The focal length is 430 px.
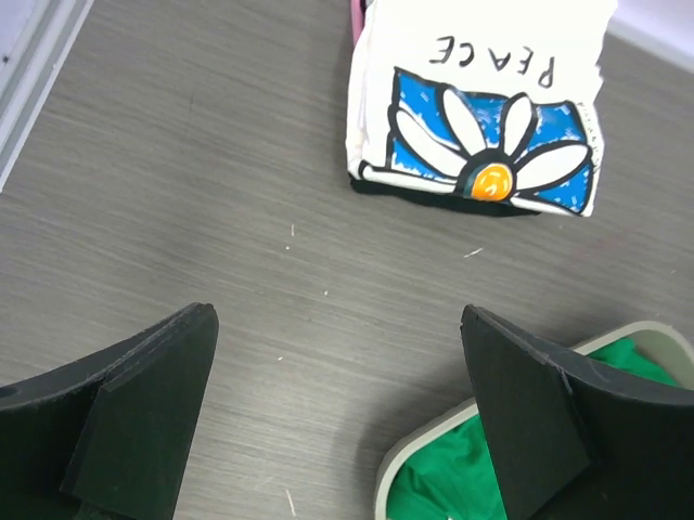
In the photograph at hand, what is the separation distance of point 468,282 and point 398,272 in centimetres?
7.7

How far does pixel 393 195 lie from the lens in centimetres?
43.0

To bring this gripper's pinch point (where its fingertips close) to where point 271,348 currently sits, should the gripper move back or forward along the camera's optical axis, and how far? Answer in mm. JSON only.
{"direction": "forward", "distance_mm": 239}

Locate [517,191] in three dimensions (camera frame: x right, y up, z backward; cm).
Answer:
(15.0, 6.3, -37.6)

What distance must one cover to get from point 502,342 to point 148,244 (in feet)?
1.138

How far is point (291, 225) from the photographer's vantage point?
408mm

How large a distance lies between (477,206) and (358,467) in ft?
0.926

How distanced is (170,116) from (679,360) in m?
0.550

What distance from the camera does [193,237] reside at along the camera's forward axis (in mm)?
387

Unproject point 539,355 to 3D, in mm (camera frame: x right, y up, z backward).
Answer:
(43, -21, -95)

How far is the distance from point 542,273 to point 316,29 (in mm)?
356

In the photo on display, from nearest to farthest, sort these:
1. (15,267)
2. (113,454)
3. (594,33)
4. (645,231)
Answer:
(113,454) → (15,267) → (594,33) → (645,231)

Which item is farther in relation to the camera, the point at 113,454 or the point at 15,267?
the point at 15,267

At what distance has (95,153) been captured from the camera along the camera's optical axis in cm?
38.0

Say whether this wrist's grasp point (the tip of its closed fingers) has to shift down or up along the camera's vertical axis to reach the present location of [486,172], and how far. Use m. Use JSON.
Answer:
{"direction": "up", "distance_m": 0.095}

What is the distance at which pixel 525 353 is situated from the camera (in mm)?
98

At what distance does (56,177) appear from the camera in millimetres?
370

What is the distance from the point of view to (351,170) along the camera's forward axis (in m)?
0.362

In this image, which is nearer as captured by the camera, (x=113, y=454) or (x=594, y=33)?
(x=113, y=454)

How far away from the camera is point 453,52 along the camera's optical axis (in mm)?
379

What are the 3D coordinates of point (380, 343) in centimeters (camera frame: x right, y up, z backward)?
(3.1, -7.9, -41.1)

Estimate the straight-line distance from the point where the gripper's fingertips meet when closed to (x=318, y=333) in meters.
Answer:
0.256

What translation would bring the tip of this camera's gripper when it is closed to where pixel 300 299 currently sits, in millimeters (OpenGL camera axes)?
(-41, -17, -251)

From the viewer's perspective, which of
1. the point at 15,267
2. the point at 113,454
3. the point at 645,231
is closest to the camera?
the point at 113,454

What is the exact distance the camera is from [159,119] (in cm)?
39.6

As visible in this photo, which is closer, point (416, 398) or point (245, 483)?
point (245, 483)

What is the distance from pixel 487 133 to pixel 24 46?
42.5 centimetres
